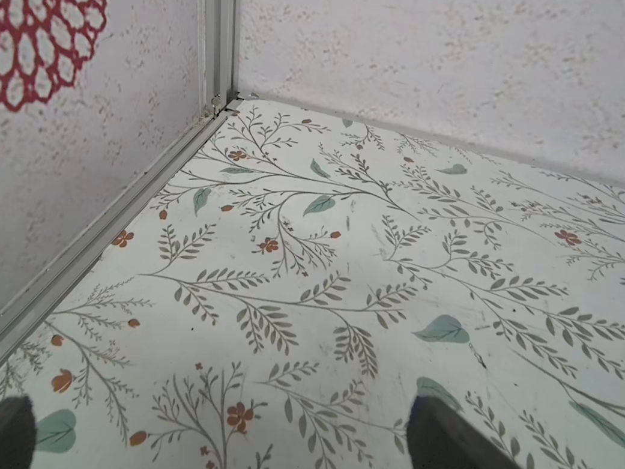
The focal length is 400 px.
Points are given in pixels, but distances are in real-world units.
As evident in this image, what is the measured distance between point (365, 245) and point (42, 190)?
0.244 meters

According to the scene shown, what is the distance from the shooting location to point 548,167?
1.431 feet

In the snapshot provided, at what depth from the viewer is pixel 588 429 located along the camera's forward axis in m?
0.248

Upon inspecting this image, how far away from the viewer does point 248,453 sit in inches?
7.89

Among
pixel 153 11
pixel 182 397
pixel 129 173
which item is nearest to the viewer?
pixel 182 397

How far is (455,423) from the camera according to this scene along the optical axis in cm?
9.7

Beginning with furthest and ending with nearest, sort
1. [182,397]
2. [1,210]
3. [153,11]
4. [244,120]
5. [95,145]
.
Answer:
[244,120]
[153,11]
[95,145]
[1,210]
[182,397]

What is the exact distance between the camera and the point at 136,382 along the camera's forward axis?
0.210 meters

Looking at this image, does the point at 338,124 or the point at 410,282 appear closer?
the point at 410,282

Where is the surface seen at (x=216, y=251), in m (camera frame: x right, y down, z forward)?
(-0.070, 0.011, 0.280)

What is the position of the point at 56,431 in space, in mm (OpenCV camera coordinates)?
(-126, 91, 186)

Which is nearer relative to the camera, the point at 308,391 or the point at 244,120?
the point at 308,391

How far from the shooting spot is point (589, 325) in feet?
0.968

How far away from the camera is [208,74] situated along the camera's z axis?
1.484ft

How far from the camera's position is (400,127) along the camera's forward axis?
0.455m

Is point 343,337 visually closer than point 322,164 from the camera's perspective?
Yes

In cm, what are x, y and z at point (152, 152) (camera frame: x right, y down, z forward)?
(-17.1, -8.1, 39.7)

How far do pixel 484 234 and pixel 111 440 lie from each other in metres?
0.283

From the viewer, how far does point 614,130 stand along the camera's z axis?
1.399 ft

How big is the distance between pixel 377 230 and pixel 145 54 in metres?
0.250

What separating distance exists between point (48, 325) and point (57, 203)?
0.356 ft

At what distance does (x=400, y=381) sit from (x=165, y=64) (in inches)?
12.96

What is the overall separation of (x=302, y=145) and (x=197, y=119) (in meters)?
0.160
